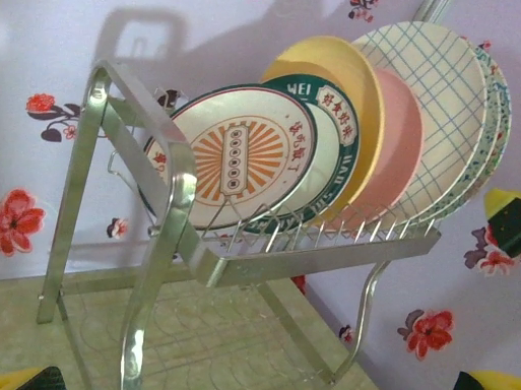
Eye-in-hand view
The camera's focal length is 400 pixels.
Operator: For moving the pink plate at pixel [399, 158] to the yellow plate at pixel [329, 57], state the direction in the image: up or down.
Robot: up
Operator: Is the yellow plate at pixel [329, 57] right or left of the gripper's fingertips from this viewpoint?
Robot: right
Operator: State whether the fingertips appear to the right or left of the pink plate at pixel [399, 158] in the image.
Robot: left
